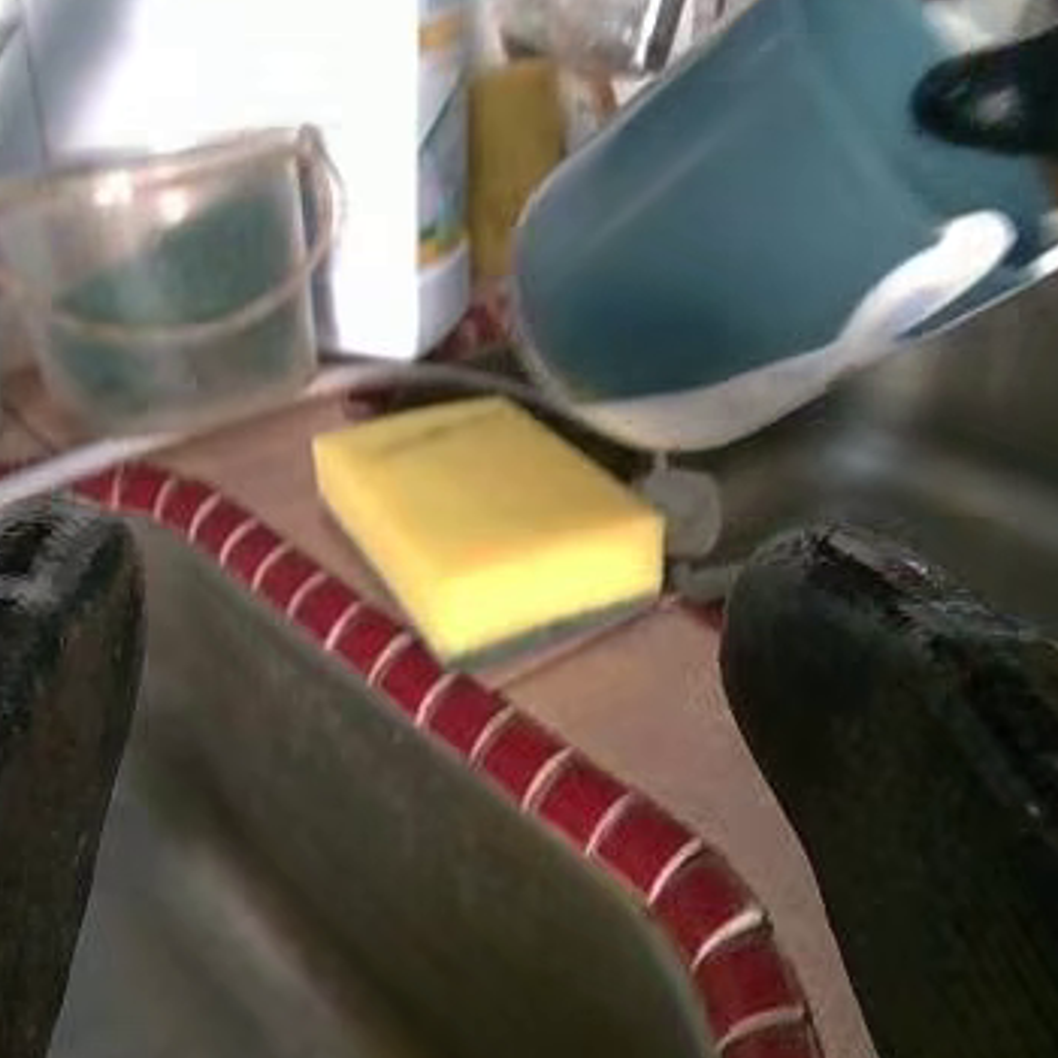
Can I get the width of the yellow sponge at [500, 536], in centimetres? About 7.3 cm.
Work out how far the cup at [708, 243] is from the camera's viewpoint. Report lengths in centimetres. About 24.7 cm.
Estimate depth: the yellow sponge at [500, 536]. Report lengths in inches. About 12.8 in.
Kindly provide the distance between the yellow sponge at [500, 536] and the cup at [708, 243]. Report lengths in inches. About 4.2 in.
